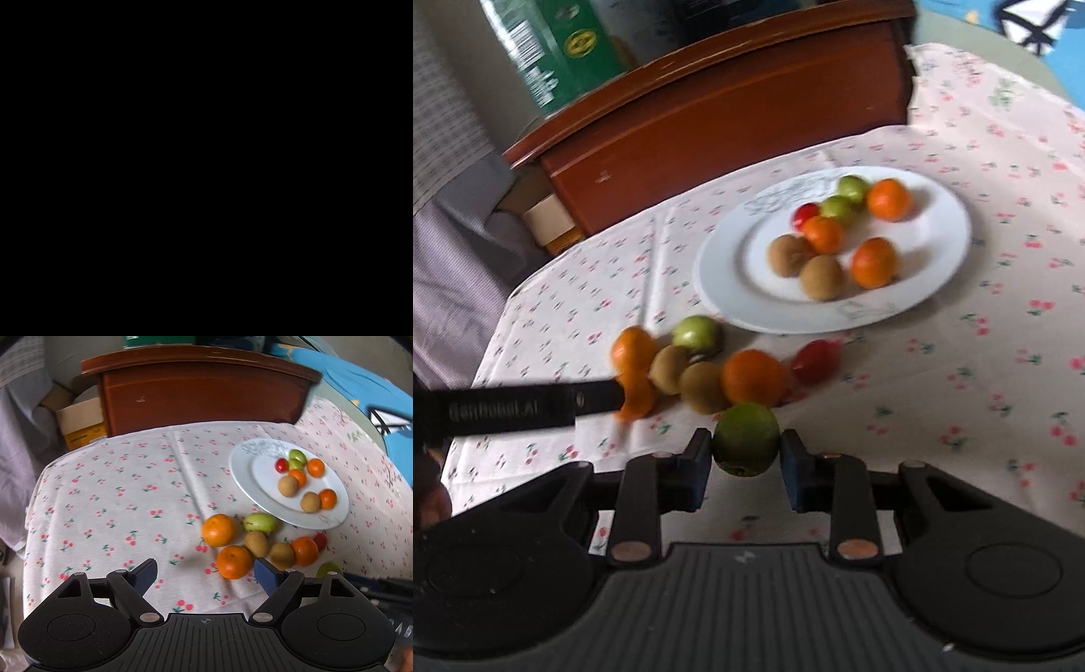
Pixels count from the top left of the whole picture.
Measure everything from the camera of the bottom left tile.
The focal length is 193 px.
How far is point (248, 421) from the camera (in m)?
0.39
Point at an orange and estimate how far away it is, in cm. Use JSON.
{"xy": [233, 562], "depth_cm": 16.8}
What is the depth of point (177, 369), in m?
0.26
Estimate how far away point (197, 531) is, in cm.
21.1
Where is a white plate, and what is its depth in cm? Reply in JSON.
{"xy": [241, 475], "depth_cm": 25.7}
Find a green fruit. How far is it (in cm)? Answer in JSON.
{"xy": [260, 522], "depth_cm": 19.8}
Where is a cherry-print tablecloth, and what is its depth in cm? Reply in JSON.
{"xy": [116, 504], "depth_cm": 22.5}
